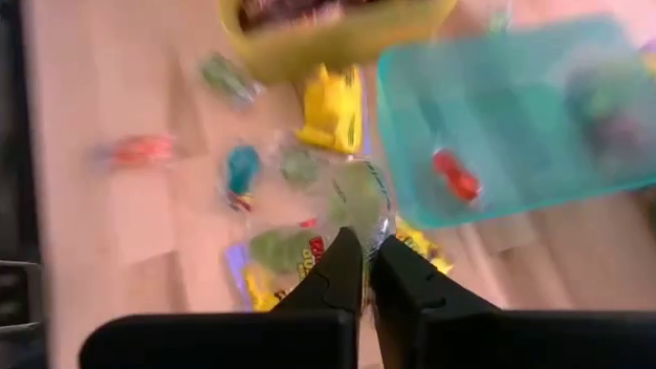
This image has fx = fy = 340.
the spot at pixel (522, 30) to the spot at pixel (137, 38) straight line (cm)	33
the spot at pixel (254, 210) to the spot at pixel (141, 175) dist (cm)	10
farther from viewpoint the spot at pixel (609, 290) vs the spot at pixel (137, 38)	spot at pixel (137, 38)
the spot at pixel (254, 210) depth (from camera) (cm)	27
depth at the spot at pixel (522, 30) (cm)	23
